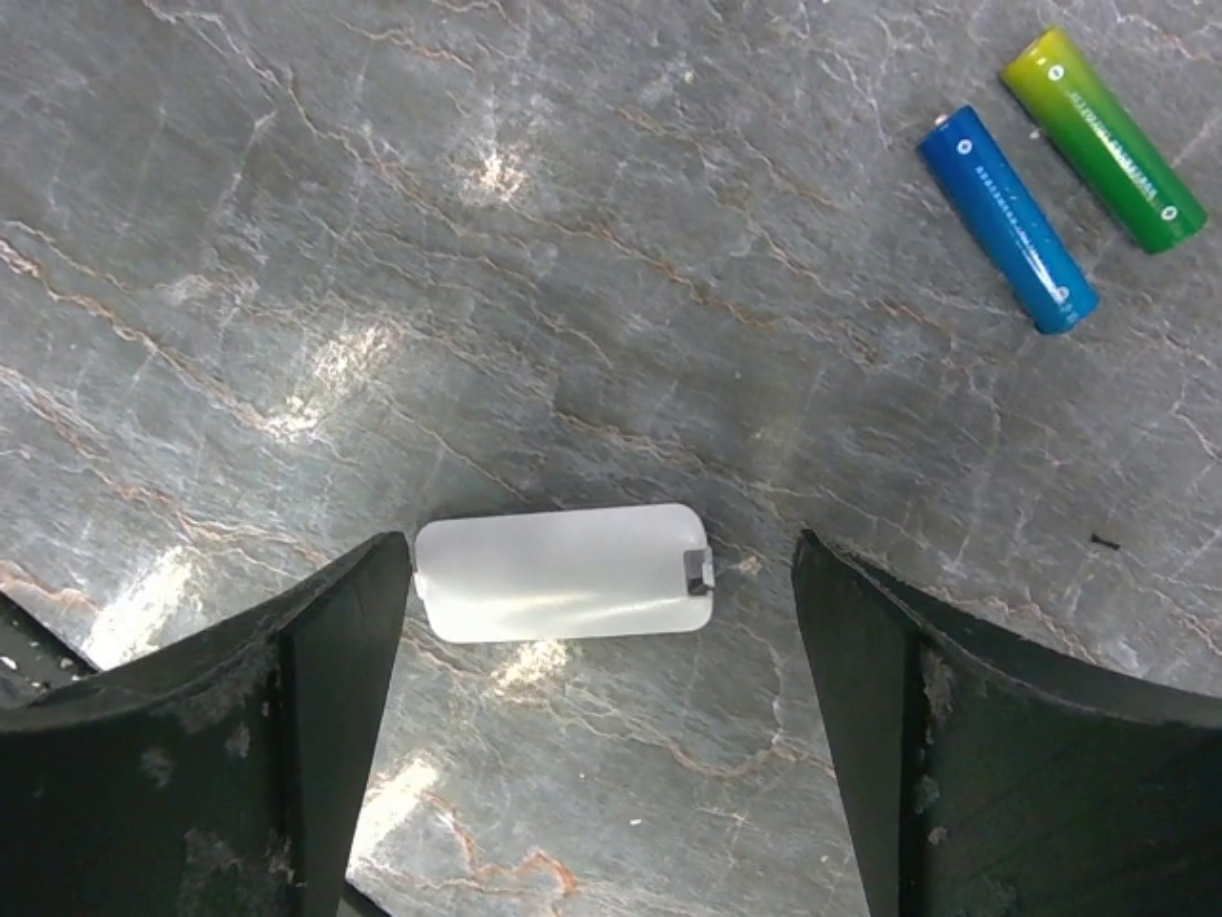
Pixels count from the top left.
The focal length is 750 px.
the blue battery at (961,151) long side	43 millimetres
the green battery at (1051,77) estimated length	42 millimetres
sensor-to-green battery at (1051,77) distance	122 millimetres
